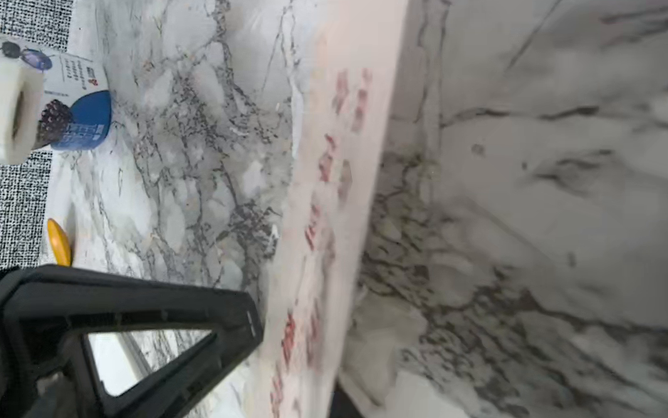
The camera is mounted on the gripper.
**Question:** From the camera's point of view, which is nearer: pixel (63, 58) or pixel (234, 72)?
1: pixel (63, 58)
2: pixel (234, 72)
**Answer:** 2

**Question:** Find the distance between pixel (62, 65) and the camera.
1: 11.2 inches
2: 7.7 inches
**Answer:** 1

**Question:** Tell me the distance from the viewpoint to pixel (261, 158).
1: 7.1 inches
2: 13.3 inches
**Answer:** 1

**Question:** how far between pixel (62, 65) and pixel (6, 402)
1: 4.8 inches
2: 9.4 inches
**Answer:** 2

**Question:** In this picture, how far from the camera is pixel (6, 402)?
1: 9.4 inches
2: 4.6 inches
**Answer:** 2

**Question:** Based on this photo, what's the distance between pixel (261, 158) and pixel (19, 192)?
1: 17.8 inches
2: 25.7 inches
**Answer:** 1

